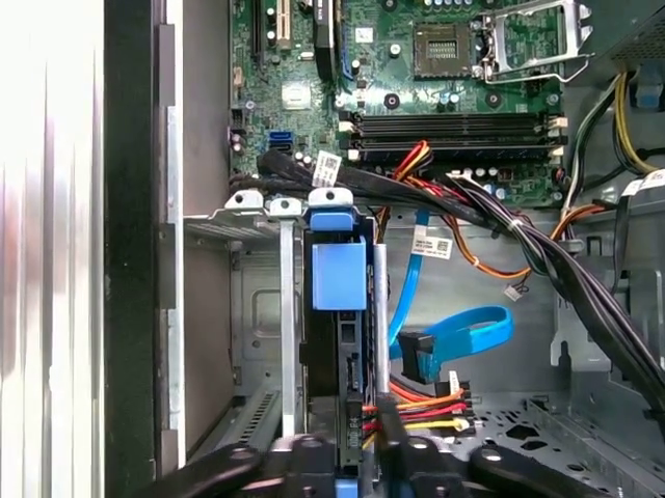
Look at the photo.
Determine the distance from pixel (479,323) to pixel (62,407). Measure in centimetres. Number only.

32.2

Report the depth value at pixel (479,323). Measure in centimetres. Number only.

19.1

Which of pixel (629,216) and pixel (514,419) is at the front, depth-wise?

pixel (629,216)

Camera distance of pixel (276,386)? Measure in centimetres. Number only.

31.3

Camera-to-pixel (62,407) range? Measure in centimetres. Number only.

32.2

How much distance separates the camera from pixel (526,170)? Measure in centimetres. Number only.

30.1

